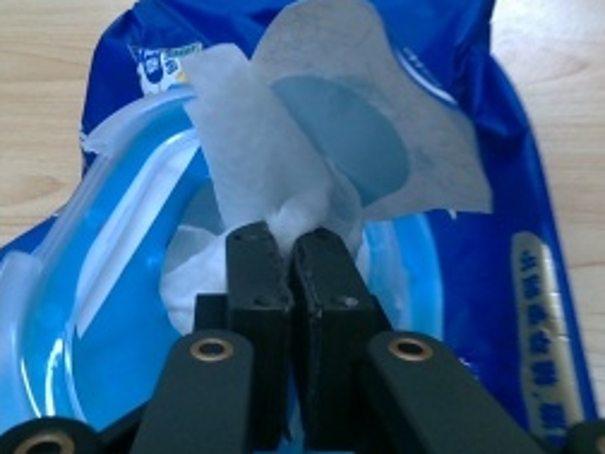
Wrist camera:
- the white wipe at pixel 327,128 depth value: 9.7 centimetres.
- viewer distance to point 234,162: 9.5 centimetres.
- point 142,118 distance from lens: 9.2 centimetres.
